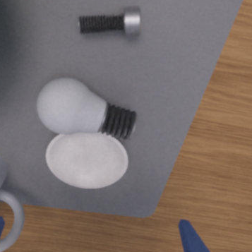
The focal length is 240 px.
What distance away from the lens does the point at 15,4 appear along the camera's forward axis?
15.5cm

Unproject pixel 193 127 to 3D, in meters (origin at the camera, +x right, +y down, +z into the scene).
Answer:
(0.061, 0.001, 0.221)

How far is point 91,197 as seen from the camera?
27.4 cm

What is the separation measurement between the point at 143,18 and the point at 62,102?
8.0 centimetres

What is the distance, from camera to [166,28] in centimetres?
16.8

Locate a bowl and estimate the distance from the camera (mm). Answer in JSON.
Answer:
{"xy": [87, 160], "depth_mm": 234}

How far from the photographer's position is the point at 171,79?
0.626 ft

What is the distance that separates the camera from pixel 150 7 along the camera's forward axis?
160 millimetres

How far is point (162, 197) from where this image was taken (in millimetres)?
279

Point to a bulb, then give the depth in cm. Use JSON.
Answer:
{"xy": [82, 111], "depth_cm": 16.3}

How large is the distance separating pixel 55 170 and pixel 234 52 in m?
0.185

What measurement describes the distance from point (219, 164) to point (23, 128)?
0.649ft

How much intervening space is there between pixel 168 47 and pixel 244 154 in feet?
0.451

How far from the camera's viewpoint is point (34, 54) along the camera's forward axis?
175 millimetres

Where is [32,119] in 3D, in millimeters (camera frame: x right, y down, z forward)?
(-85, -6, 209)

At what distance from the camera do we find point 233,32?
17.4 cm

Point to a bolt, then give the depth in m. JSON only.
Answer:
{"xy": [110, 23], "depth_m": 0.153}
